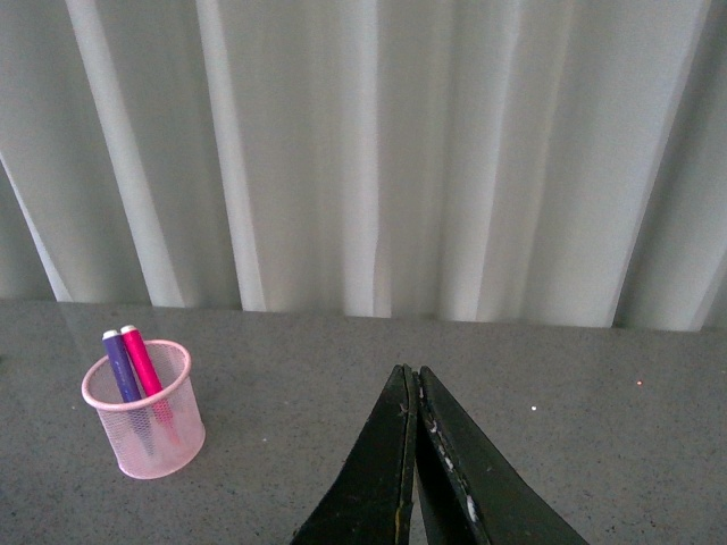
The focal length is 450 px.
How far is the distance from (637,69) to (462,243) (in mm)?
268

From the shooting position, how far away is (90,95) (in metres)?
0.578

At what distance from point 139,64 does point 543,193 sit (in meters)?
0.515

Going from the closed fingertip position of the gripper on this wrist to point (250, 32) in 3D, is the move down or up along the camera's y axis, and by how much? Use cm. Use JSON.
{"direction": "up", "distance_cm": 28.6}

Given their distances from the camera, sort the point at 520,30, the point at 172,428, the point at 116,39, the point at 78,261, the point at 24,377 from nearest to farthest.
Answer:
1. the point at 172,428
2. the point at 520,30
3. the point at 116,39
4. the point at 24,377
5. the point at 78,261

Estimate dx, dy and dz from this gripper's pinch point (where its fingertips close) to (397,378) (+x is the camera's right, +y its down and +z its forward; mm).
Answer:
(-1, -2, -7)

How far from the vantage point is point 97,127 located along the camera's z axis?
0.597 meters

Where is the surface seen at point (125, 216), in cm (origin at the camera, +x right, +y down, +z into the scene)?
(-35.0, -9.1, 66.0)

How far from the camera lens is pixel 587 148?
53.3 cm

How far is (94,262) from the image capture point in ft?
2.247

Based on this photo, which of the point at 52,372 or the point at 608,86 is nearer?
the point at 608,86

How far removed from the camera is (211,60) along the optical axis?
485 mm

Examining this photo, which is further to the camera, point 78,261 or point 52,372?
point 78,261

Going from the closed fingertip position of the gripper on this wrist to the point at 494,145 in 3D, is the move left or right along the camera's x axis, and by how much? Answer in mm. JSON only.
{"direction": "right", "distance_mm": 142}

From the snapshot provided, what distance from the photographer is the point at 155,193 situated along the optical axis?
1.946ft

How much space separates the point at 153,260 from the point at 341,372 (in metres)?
0.325

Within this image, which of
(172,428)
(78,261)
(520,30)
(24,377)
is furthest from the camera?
(78,261)

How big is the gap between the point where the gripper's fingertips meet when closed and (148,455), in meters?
0.382

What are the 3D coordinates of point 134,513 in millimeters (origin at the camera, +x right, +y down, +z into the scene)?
(-196, 202, 383)

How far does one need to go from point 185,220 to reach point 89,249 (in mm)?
169

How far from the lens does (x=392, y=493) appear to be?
0.207ft

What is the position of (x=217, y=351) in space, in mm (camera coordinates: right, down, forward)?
(-188, 94, 581)

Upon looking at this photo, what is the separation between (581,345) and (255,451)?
1.389ft

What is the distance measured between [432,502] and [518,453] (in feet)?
1.324

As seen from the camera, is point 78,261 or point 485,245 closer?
point 485,245

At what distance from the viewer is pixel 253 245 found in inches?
23.70

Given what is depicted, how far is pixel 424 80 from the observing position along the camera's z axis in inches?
20.70
